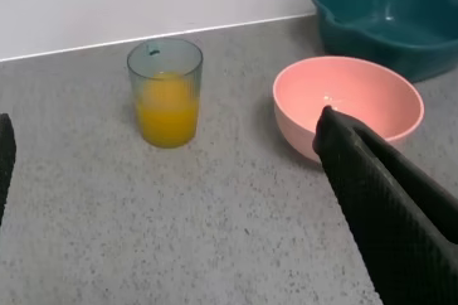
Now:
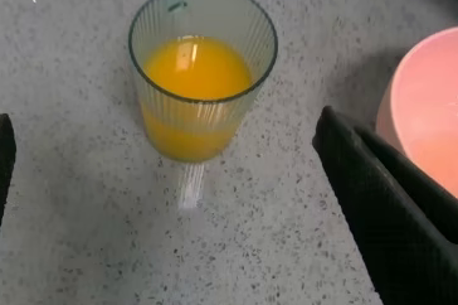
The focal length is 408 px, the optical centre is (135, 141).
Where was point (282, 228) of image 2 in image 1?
[227, 178]
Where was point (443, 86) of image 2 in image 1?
[317, 95]
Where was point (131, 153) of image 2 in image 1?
[132, 146]
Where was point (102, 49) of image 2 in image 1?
[116, 98]
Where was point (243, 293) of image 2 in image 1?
[202, 210]
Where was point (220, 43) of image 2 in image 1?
[180, 71]
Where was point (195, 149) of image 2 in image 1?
[169, 130]
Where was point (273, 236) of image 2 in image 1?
[221, 182]
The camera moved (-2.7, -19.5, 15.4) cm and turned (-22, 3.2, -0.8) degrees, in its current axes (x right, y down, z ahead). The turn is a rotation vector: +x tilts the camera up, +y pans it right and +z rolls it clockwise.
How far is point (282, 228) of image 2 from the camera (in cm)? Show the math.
In image 1: (227, 178)
Lens distortion: small
Without the rotation = (227, 178) rotated by (22, -3.2, 0.8) degrees = (207, 19)
Shift in y = 19 - 228 = -209 px
Pixels from centre = 19 - 141 = -122 px
Depth = (focal length * move down - pixels from centre * move ahead) / shift = (408 * (-19.5) - (-122) * 15.4) / (-209) = (-7956 - (-1878.8)) / (-209) = -6077.2 / (-209) = 29.1 cm
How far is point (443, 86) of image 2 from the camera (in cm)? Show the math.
In image 1: (317, 95)
Lens distortion: small
Without the rotation = (317, 95) rotated by (22, -3.2, 0.8) degrees = (313, -74)
Shift in y = -74 - 86 = -160 px
Pixels from centre = -74 - 141 = -215 px
Depth = (focal length * move down - pixels from centre * move ahead) / shift = (408 * (-19.5) - (-215) * 15.4) / (-160) = (-7956 - (-3311)) / (-160) = -4645 / (-160) = 29.0 cm
